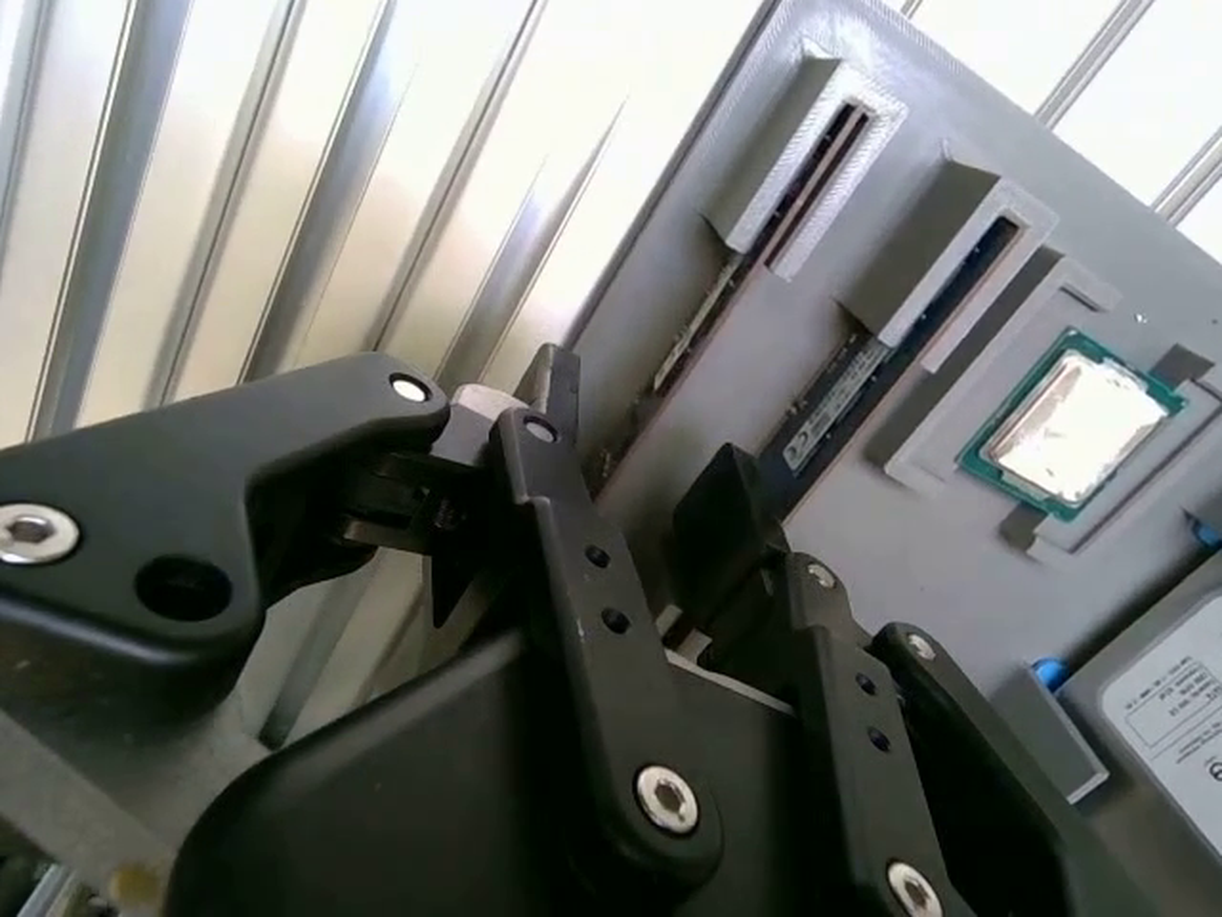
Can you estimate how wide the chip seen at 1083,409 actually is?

~3.7 centimeters

